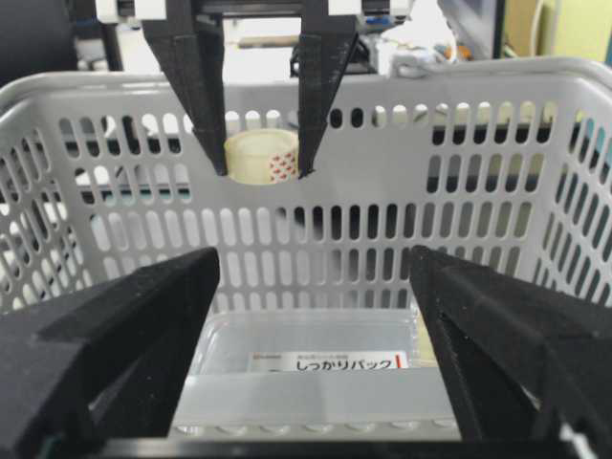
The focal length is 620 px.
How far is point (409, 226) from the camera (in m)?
0.387
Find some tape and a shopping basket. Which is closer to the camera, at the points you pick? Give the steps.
Tape: at (260, 156), depth ≈ 26.2 cm
Shopping basket: at (497, 172), depth ≈ 37.5 cm
Depths: 26.2 < 37.5
Closer to the camera: tape
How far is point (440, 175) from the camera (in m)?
0.383
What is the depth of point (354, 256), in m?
0.396
